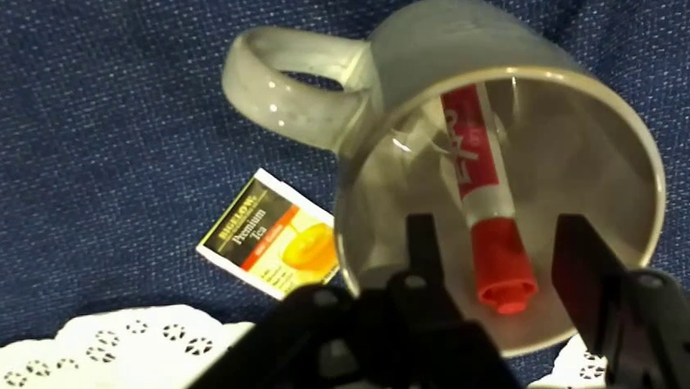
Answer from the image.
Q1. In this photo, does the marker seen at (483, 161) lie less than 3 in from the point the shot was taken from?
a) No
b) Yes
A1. a) No

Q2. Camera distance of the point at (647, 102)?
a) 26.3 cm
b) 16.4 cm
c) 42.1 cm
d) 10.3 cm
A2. a) 26.3 cm

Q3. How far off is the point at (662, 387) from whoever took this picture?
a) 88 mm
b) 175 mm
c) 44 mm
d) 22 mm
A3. a) 88 mm

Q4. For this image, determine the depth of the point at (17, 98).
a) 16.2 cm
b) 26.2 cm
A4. b) 26.2 cm

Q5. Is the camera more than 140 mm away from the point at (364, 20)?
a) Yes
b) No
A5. a) Yes

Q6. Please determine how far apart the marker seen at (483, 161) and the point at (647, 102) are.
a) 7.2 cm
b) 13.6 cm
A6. b) 13.6 cm

